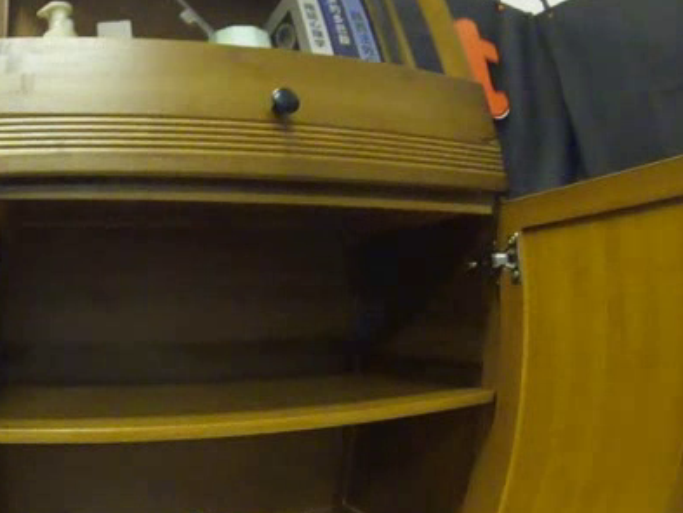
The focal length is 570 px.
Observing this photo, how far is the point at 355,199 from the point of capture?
515 millimetres

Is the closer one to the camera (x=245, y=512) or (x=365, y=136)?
(x=365, y=136)

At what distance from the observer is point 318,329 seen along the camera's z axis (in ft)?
2.761

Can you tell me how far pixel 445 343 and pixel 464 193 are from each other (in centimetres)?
21.2

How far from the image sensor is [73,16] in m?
0.696

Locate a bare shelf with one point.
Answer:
(228, 407)

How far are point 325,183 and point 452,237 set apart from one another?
0.795ft

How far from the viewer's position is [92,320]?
27.11 inches

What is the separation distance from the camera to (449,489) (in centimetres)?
63.5

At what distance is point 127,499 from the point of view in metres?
0.712

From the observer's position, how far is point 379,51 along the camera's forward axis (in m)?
0.786

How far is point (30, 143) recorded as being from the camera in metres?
0.373

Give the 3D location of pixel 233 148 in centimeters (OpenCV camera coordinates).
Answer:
(-8.5, -10.0, 45.1)

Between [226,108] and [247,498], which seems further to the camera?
[247,498]

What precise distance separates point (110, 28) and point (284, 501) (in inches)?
33.49

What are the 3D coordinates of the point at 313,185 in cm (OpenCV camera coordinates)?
(-2.3, -6.9, 49.3)

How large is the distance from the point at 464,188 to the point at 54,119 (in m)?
0.396

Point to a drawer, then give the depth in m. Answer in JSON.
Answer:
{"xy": [228, 115], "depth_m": 0.453}
